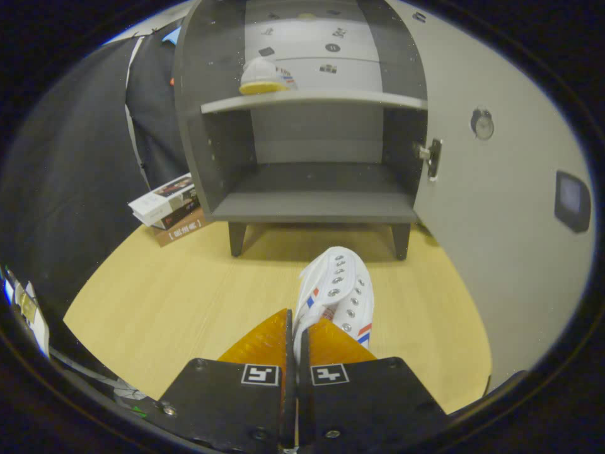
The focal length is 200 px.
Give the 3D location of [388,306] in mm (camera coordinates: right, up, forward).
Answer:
(146, -151, 294)

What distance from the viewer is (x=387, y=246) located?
44.4 centimetres

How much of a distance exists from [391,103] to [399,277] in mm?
356

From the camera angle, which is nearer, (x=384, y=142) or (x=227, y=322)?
(x=227, y=322)

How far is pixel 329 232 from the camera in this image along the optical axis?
1.638ft

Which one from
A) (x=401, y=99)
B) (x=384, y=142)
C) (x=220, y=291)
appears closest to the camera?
(x=401, y=99)

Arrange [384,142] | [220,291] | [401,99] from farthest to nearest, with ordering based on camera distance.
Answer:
[384,142] → [220,291] → [401,99]

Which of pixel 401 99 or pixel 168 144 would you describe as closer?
pixel 401 99

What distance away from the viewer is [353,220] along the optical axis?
30.3 cm

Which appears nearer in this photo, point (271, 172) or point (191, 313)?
point (191, 313)

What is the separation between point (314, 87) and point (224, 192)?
399 mm

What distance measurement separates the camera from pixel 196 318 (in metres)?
0.273

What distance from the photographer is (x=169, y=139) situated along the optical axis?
24.47 inches

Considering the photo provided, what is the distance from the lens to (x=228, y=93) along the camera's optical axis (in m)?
0.309

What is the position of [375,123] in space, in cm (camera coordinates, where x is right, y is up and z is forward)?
(19.8, 31.2, 44.5)

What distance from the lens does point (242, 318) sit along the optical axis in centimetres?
28.4

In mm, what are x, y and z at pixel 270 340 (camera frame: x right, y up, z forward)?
(-18, -76, 99)

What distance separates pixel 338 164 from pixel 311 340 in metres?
0.491

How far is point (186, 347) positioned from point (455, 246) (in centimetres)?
41.3

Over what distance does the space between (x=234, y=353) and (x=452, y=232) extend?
269mm

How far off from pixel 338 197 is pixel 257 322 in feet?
0.886

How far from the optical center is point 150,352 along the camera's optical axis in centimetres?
18.8

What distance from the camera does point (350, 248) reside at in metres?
0.444
